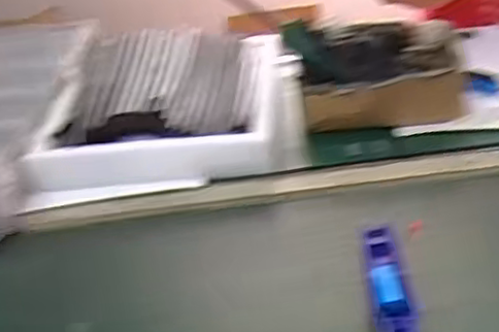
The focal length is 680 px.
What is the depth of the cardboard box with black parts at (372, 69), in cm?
89.7
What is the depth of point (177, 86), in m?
0.886
